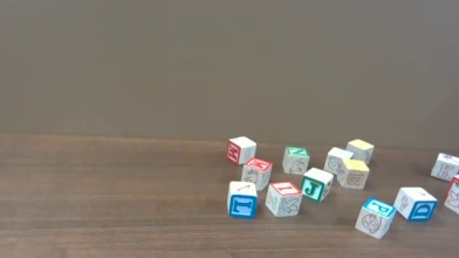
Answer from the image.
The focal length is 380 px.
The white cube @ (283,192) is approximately 4.1cm in width.
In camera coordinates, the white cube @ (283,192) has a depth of 44.1cm.
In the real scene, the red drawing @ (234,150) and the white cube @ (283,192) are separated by 14.1cm, point to point.
